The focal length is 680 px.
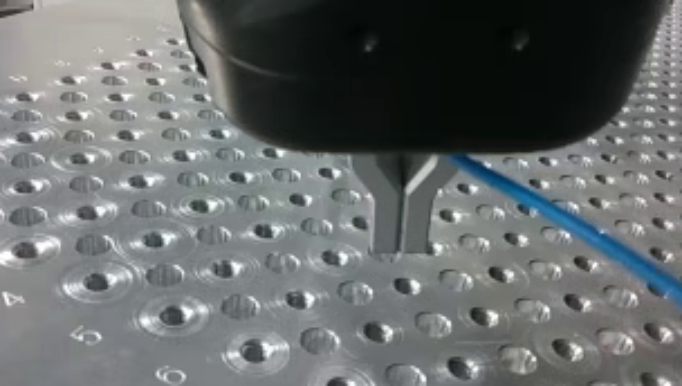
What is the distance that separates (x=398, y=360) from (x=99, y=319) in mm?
64

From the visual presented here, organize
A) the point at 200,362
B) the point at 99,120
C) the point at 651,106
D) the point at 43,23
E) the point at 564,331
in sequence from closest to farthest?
the point at 200,362, the point at 564,331, the point at 99,120, the point at 43,23, the point at 651,106

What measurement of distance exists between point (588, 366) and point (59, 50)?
217 mm

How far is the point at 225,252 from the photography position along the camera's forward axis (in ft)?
0.56

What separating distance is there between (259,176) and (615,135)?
0.510 feet

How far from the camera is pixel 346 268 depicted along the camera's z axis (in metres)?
0.17

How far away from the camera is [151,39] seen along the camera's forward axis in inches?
11.38

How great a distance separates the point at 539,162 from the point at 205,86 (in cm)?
12.6

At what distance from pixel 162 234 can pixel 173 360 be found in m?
0.04

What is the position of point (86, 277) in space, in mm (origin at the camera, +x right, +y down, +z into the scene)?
(-57, 19, 154)

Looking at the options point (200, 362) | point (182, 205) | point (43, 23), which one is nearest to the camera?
point (200, 362)

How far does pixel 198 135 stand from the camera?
22.1cm

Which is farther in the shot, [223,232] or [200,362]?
[223,232]

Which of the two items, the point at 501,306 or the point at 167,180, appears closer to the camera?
the point at 501,306

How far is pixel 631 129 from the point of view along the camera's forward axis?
28.7 cm

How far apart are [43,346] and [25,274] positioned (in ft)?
0.08

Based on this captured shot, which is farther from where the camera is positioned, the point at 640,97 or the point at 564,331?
the point at 640,97

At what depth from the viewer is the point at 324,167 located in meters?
0.22

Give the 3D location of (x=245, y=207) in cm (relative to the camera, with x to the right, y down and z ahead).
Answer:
(-2.6, 0.4, 18.9)

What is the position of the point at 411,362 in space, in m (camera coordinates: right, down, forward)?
(0.015, 0.037, 0.146)

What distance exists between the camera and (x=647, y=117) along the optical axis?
301 mm

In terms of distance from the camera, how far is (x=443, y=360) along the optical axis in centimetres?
14.9

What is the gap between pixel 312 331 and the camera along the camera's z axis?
150 millimetres
